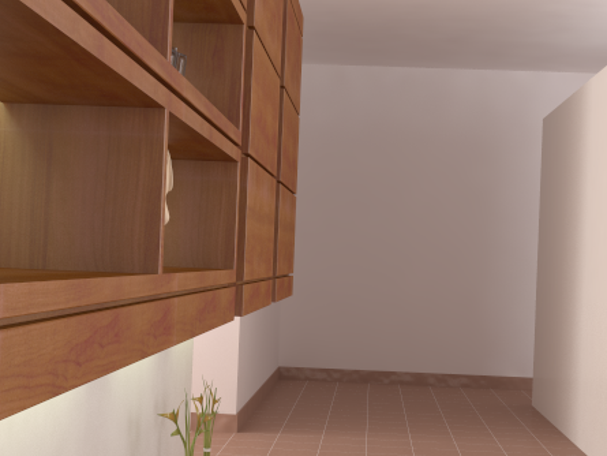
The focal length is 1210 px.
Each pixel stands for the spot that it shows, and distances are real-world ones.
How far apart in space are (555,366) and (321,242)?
8.80ft

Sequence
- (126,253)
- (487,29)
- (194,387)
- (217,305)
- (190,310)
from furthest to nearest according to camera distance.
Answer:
(487,29) → (194,387) → (217,305) → (190,310) → (126,253)

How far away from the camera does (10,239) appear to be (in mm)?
1948

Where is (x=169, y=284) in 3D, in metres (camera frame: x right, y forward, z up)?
(-0.22, 2.03, -0.10)

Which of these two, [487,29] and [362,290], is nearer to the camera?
[487,29]

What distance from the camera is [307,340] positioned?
9553 millimetres

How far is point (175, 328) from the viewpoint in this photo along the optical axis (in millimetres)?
2108

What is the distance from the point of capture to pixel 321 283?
956 cm

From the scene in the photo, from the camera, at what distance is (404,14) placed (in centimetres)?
753

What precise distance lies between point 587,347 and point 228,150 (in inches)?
159

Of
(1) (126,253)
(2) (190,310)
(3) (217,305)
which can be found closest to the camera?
(1) (126,253)

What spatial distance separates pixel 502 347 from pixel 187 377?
16.8 feet

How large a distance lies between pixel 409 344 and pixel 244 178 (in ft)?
21.1

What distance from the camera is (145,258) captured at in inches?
76.1

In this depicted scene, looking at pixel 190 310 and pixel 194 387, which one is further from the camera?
pixel 194 387

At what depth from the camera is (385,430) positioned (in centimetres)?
685

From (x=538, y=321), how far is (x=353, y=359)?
1.79 m

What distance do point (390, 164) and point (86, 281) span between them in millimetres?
8182

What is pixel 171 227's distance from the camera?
300cm

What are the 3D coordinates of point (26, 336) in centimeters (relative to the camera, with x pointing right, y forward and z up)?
(-27, 120, -11)

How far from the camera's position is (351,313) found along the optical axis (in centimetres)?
954

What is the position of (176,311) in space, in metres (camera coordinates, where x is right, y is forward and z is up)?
(-0.22, 2.12, -0.15)
